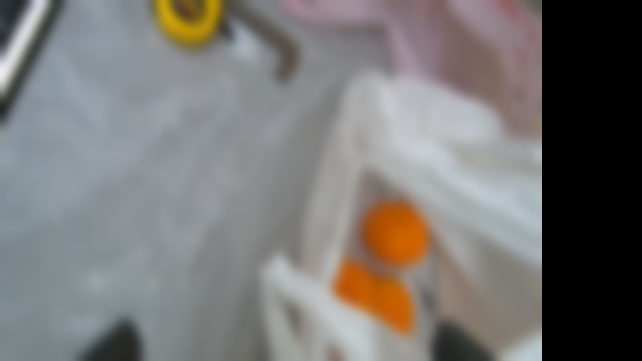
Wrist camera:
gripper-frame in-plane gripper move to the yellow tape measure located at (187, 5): 9.5 cm to the left, then 8.6 cm up
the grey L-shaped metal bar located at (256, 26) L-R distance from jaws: 3.5 cm to the left
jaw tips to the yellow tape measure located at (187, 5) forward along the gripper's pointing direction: 25.6 cm
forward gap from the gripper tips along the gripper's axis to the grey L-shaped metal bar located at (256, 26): 31.2 cm
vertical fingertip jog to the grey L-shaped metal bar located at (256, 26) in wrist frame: 6.5 cm up
